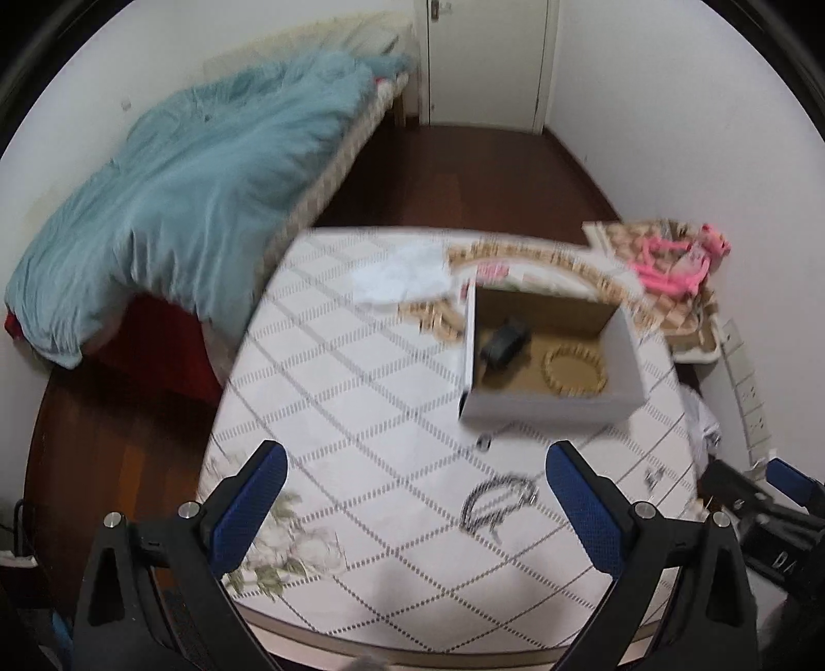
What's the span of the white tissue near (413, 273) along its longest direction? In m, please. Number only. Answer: 0.125
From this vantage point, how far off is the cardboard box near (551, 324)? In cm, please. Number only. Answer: 33.6
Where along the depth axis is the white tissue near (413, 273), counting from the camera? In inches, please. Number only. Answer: 15.6
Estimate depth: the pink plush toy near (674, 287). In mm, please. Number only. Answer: 661
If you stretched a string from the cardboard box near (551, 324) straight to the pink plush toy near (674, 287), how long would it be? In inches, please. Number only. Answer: 27.0
